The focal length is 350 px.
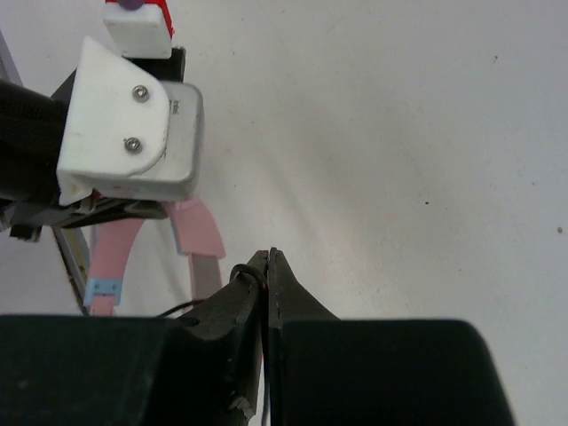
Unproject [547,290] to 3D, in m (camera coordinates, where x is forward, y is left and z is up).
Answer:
(0.360, -0.276, -0.076)

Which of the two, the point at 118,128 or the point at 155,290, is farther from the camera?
the point at 155,290

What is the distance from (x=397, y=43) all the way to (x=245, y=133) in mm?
212

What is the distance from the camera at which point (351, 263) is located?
0.384 meters

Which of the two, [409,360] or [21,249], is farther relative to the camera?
[21,249]

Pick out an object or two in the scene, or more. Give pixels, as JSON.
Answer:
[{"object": "thin dark cable", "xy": [168, 312]}]

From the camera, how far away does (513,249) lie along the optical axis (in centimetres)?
36.9

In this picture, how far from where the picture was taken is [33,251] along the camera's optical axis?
421mm

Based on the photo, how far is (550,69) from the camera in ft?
1.283

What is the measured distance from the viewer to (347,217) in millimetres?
391

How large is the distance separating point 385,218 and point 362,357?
0.371m

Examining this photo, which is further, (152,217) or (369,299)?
(369,299)

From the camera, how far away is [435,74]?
403 millimetres

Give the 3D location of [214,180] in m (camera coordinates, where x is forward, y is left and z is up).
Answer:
(0.412, 0.083, 0.045)

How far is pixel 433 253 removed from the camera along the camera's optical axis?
1.236 feet

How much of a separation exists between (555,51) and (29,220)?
20.87 inches

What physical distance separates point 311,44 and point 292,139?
0.405 ft

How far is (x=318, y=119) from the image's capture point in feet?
1.346
